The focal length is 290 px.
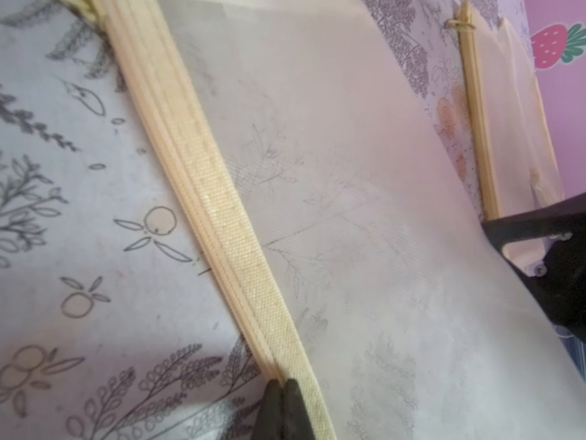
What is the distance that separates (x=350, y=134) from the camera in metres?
0.134

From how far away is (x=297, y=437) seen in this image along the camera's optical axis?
67mm

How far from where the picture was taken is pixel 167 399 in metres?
0.076

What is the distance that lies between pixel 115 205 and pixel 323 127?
84 millimetres

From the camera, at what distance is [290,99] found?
11.3 centimetres

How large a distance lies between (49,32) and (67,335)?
70 mm

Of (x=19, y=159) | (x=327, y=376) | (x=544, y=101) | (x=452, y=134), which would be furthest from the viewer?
(x=544, y=101)

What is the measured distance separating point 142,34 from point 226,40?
28 mm

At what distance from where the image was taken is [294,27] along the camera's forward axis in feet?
0.400

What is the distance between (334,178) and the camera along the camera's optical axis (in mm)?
122

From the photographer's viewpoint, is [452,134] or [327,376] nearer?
[327,376]

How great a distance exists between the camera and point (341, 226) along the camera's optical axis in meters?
0.120

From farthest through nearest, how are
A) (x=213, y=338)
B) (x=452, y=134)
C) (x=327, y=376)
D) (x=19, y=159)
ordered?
(x=452, y=134) > (x=327, y=376) > (x=213, y=338) > (x=19, y=159)

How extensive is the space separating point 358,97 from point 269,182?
75 millimetres

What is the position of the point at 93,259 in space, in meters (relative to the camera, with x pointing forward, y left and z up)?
(0.070, 0.050, -0.009)

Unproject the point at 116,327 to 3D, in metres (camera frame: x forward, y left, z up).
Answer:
(0.071, 0.045, -0.026)

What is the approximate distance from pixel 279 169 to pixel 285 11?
0.065 m

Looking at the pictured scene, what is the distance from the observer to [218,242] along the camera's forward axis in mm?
87

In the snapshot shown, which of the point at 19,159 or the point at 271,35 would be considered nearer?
the point at 19,159

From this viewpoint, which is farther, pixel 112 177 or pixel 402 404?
pixel 402 404

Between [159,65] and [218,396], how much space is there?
9.2cm

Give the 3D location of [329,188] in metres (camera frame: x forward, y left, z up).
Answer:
(0.119, -0.015, 0.012)

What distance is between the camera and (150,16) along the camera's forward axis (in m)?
0.081
